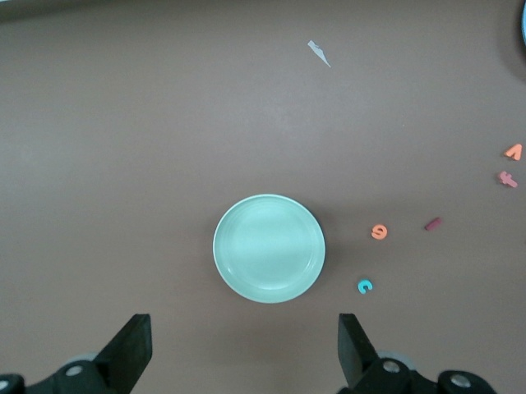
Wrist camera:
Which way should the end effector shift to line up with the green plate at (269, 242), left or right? right
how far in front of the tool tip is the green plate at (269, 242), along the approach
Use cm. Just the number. 41
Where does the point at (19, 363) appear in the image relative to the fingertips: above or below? below
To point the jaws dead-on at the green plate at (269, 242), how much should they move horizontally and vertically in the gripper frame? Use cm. 2 to the right, 5 down
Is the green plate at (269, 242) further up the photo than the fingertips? yes
